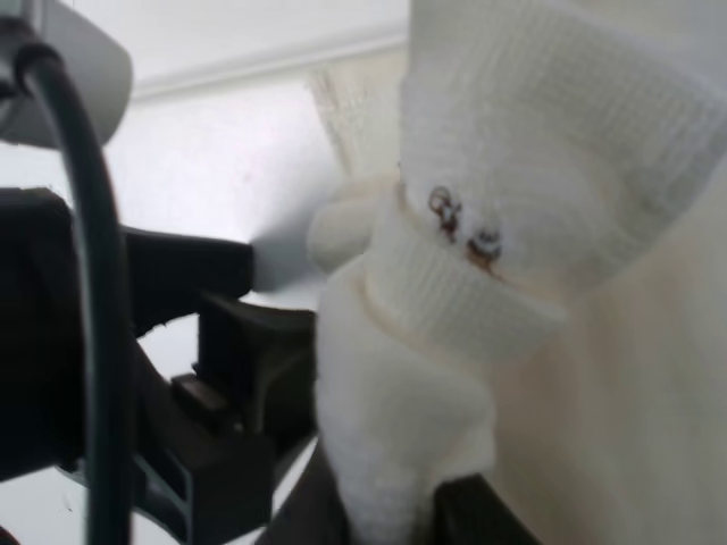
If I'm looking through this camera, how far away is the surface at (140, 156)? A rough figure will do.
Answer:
It's 30cm away.
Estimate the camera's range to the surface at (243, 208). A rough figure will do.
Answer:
Roughly 26cm from the viewpoint.
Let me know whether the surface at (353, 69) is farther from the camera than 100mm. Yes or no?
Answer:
Yes.
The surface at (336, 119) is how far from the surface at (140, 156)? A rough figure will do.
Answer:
About 12cm.
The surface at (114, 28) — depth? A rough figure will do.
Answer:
That's 29cm.
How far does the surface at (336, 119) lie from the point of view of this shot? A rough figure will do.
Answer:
Somewhere near 21cm.
